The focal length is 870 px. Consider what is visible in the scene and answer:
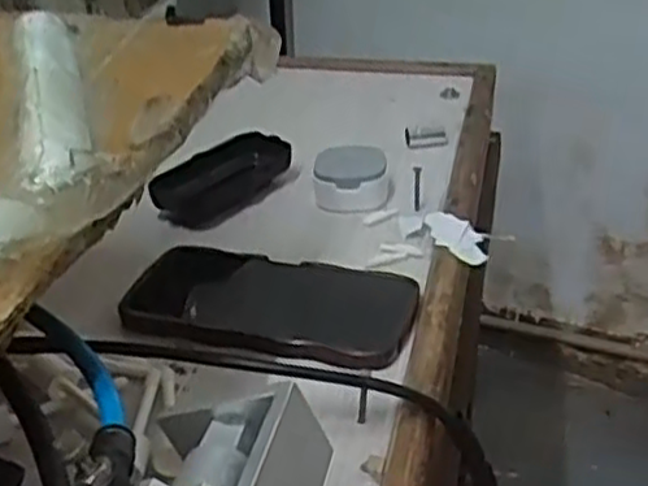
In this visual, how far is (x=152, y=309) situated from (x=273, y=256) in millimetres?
93

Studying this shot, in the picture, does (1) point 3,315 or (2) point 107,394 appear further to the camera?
(2) point 107,394

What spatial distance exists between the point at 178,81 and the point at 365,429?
190mm

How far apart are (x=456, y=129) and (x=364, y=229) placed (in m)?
0.191

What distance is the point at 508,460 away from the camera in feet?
4.475

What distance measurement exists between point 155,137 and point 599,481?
1171mm

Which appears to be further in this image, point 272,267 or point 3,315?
point 272,267

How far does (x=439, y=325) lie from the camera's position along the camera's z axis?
486 mm

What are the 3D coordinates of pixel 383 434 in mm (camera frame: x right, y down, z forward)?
(30, 95, 428)

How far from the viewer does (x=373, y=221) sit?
613 mm

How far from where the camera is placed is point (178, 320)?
0.503 metres

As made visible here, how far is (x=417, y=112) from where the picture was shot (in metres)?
0.791

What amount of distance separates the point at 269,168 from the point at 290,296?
175mm

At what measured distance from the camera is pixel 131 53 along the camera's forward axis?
426mm

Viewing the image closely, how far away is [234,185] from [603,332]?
43.39 inches

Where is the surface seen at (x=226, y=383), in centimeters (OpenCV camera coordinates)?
(-5.2, 7.5, 45.7)

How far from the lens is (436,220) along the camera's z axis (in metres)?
0.588

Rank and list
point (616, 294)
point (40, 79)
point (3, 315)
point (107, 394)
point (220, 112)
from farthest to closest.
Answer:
point (616, 294) > point (220, 112) > point (40, 79) > point (107, 394) > point (3, 315)

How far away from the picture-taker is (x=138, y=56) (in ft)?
1.385

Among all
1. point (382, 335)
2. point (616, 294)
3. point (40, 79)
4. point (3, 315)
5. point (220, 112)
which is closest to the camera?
point (3, 315)

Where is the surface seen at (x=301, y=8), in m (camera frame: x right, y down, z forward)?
(-0.049, -0.518, 1.941)

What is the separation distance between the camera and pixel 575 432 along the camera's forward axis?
1.401m

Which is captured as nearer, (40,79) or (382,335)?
(40,79)
